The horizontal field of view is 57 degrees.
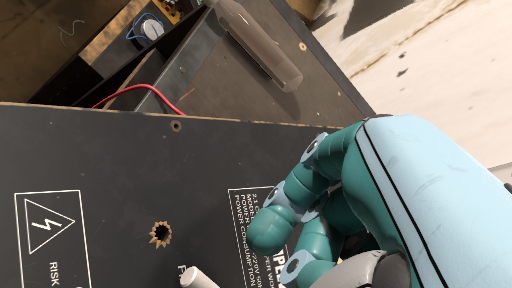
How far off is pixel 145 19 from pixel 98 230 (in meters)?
0.441

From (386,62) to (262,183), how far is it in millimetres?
634

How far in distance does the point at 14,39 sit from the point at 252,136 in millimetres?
561

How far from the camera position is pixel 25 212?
15.7 cm

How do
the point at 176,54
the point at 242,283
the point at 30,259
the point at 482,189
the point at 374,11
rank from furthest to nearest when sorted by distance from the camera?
the point at 374,11 → the point at 176,54 → the point at 242,283 → the point at 30,259 → the point at 482,189

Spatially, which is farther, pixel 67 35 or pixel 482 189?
pixel 67 35

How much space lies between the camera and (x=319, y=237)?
0.565ft

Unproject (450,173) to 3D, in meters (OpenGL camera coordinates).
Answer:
(0.043, -0.006, -0.104)

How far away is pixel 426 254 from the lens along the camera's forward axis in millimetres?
89

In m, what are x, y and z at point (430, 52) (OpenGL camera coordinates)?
(0.272, 0.142, -0.739)

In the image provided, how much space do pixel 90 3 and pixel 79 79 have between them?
0.299 meters

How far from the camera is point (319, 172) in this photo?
0.180 meters

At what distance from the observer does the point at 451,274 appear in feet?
0.266

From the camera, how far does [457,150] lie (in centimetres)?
11.6

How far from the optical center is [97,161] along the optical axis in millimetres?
180

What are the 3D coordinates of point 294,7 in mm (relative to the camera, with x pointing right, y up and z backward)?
(98, 349, -1213)

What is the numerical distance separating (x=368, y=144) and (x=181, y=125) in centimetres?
10.7

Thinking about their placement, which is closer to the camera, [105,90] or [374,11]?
[105,90]

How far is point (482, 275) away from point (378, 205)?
35 mm

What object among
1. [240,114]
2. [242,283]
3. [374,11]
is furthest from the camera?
[374,11]

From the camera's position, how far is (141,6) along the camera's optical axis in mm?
586

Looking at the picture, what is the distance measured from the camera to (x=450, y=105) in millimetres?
615
